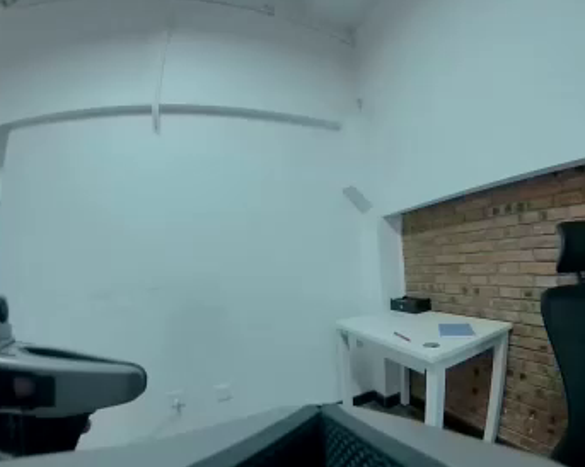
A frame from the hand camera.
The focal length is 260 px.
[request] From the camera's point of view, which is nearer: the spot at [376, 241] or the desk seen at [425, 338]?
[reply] Looking at the spot at [376, 241] and the desk seen at [425, 338], the camera sits closer to the desk seen at [425, 338].
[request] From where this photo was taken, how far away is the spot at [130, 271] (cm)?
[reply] Looking through the camera, the spot at [130, 271] is about 137.1 centimeters away.
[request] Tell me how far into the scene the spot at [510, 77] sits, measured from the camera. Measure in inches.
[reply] From where the picture was taken, the spot at [510, 77] is about 33.4 inches away.
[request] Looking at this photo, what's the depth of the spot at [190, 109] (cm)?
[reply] Relative to the camera, the spot at [190, 109] sits at a depth of 160.8 centimeters.
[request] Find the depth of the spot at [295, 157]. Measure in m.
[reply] The range from the camera to the spot at [295, 157] is 1.787 meters.
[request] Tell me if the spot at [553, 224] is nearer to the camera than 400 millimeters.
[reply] Nope.
